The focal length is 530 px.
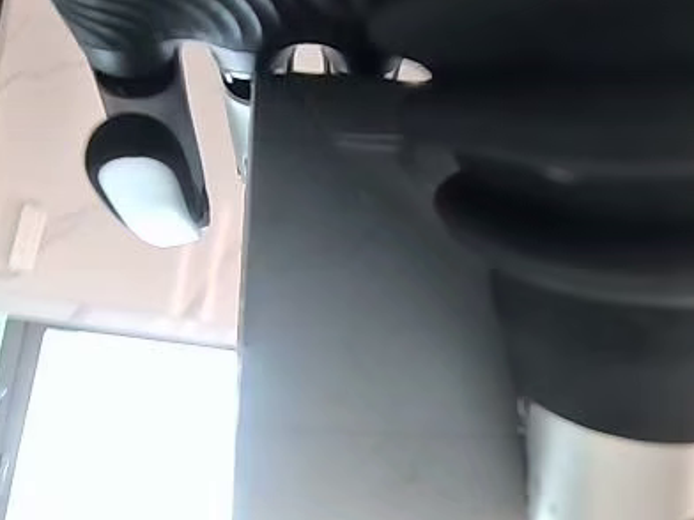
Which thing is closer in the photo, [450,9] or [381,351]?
[450,9]

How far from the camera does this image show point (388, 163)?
3.09 inches

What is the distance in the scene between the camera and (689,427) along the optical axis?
0.060 metres

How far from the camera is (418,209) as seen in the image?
0.078 meters

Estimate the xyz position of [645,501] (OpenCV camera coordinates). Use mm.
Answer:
(35, 29, 63)

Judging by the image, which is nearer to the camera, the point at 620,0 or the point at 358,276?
the point at 620,0

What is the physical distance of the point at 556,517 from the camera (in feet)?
0.226

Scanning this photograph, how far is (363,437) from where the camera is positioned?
0.075 metres

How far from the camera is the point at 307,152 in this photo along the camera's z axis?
0.081 metres

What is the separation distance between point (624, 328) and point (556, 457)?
0.020 m

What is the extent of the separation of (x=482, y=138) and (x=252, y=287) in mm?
40

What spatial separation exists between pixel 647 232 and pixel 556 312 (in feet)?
0.046

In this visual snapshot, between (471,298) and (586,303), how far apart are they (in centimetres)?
1.9

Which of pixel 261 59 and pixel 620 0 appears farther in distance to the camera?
pixel 261 59

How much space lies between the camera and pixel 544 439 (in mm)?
71

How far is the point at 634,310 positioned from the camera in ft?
0.195

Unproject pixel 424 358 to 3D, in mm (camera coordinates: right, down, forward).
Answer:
(11, 14, 76)

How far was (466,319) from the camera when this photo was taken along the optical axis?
7.7 cm

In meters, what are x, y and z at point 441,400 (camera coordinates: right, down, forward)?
(0.013, 0.020, 0.076)

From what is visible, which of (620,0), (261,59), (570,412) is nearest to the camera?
(620,0)

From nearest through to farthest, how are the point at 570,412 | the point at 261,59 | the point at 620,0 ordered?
the point at 620,0, the point at 570,412, the point at 261,59

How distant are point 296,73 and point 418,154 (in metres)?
0.027

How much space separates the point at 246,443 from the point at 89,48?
75 mm
